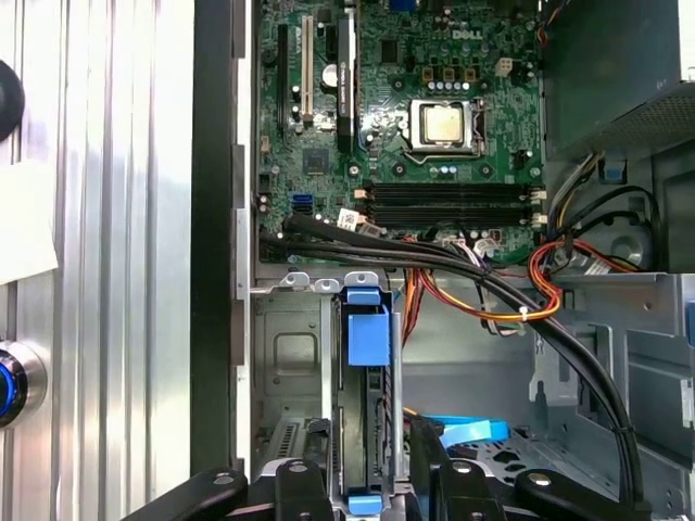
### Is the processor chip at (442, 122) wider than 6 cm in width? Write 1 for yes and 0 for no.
0

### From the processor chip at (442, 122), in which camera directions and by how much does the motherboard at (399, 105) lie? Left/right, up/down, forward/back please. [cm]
Left by 3.7 cm, up by 1.5 cm, forward by 0.2 cm

